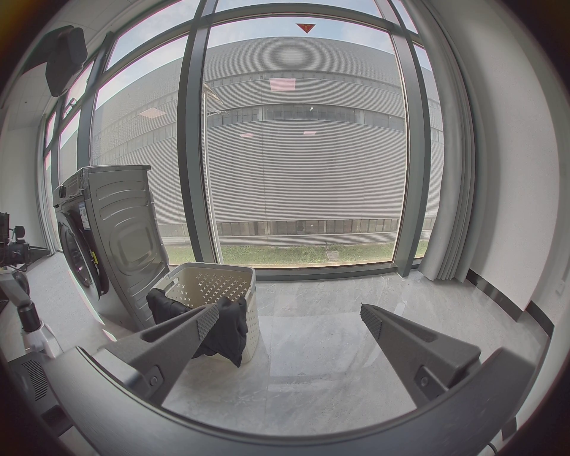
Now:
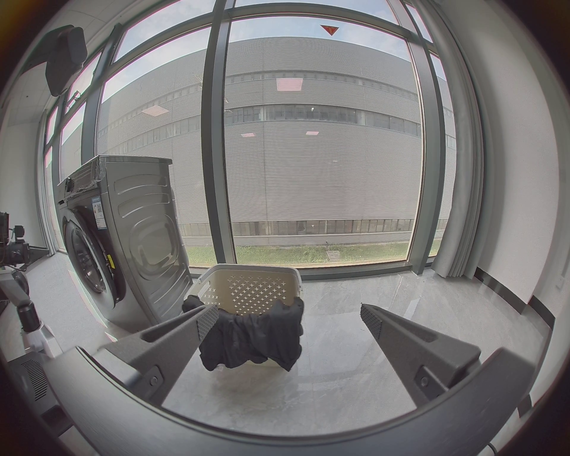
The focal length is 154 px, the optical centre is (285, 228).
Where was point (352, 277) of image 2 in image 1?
[331, 278]
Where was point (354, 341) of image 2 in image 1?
[320, 345]
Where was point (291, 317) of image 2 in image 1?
[228, 313]
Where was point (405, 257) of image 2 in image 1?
[391, 258]
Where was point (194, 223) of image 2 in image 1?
[176, 224]
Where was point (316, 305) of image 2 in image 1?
[288, 306]
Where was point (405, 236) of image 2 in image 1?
[389, 236]
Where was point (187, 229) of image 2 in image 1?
[171, 229]
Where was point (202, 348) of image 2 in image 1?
hidden
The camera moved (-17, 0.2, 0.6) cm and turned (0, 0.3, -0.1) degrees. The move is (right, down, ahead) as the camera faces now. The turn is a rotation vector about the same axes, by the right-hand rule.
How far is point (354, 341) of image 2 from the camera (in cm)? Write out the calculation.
Match in image 1: (320, 345)
Lens distortion: too large to triangulate
Estimated depth ≈ 57.9 cm
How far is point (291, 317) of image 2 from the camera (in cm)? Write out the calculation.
Match in image 1: (228, 313)
Lens distortion: too large to triangulate
Estimated depth ≈ 36.1 cm
